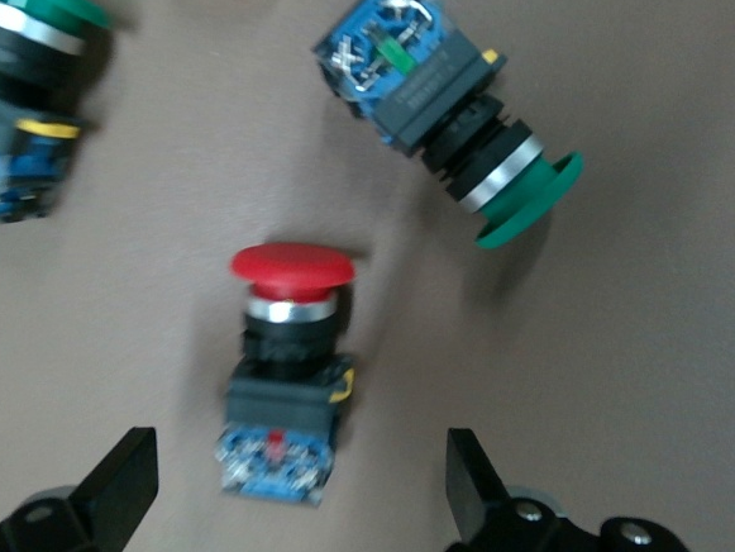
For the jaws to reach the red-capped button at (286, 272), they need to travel 0.1 inches left, 2.3 inches up and 0.6 inches back.
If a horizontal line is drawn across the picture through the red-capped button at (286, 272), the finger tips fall below it.
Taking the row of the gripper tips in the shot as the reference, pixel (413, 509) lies below it.
